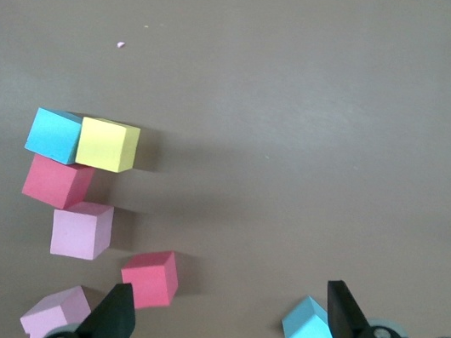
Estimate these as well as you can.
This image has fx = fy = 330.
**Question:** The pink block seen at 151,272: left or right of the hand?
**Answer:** Left, no doubt.

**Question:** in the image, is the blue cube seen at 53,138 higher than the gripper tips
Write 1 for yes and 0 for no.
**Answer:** 1.

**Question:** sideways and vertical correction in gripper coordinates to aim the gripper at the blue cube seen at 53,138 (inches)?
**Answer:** Move 9.9 in left and 2.5 in up.

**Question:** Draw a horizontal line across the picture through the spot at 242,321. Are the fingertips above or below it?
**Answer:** The fingertips appear above the spot at 242,321 in the picture.

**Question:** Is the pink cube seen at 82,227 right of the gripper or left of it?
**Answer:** Going by the photo, left.

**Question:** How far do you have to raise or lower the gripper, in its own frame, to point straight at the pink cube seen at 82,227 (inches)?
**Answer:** Move 2.3 in down.

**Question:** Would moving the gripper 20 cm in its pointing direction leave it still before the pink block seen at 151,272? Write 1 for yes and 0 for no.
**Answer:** 1

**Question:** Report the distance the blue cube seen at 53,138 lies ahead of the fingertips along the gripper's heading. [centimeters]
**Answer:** I'd say 28.0 cm.

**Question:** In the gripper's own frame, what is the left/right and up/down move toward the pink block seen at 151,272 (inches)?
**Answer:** Shift 5.0 in left and 4.8 in down.

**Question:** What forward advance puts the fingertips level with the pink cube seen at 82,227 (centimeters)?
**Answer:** 28.1 cm.

